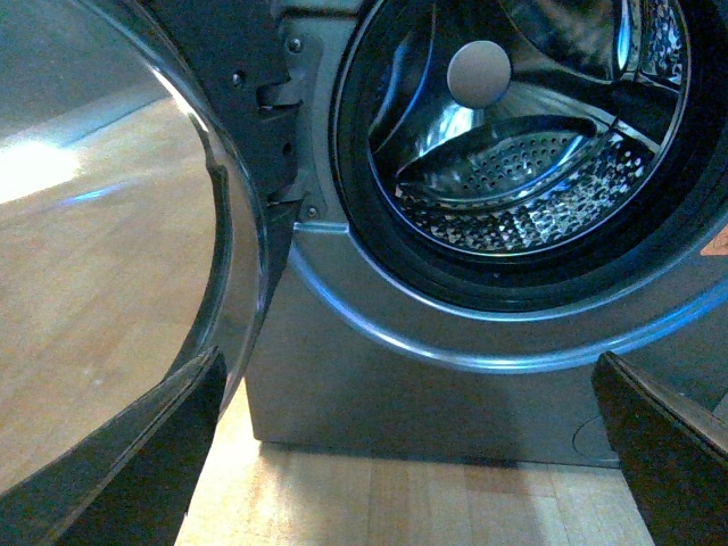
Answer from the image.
Find a washing machine and give the pixel. (Use 'absent' if it's out of view.)

(432, 388)

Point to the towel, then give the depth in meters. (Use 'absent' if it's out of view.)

absent

In this picture, how far from the camera is the surface at (247, 305), in meters? A rough figure will do. Number only.

0.30

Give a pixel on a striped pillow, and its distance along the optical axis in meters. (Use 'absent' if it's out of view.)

absent

